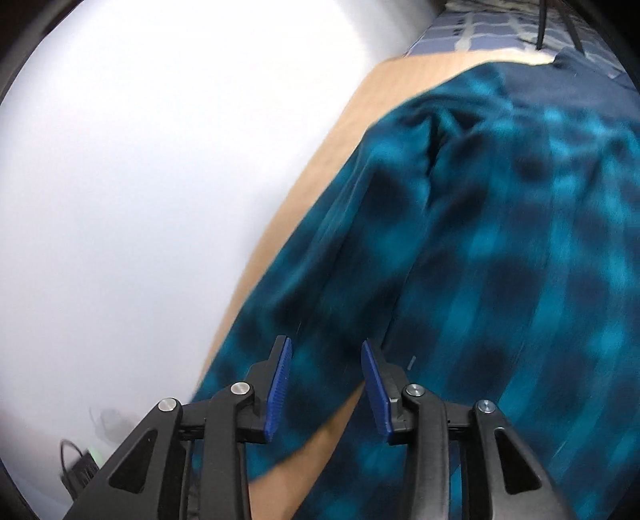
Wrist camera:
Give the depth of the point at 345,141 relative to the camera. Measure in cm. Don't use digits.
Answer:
Twenty-five centimetres
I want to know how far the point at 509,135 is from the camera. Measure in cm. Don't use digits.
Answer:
Eleven centimetres
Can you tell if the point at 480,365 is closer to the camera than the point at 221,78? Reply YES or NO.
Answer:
YES
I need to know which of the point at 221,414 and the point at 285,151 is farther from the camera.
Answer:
The point at 285,151
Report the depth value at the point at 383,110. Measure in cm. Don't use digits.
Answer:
Twenty-four centimetres
